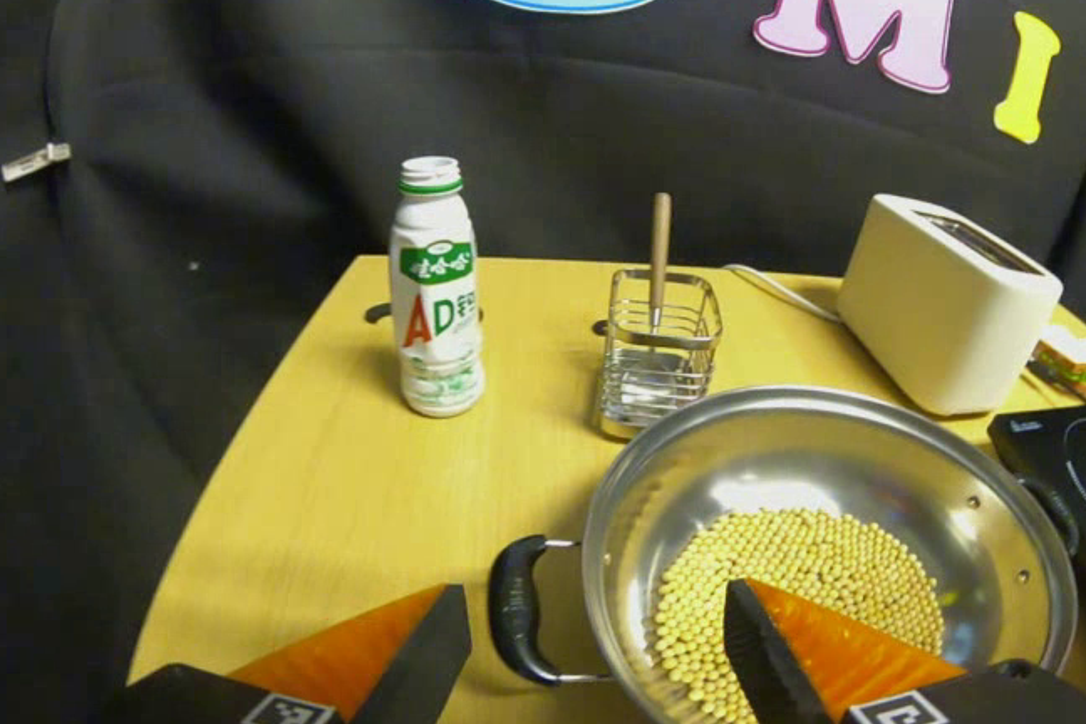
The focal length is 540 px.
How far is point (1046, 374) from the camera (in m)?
0.492
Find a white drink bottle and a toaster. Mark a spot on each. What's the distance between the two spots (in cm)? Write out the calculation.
White drink bottle: at (436, 336), depth ≈ 33.6 cm
Toaster: at (942, 299), depth ≈ 41.9 cm
Gap in the image plane ≈ 41.3 cm
Depth gap = 41.9 - 33.6 = 8.3 cm
Total distance = √(gap in the image plane² + depth gap²) = √(41.3² + 8.3²) = 42.1 cm
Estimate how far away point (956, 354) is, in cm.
40.8
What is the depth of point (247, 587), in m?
0.219
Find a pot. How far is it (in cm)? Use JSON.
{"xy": [778, 444], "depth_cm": 32.5}
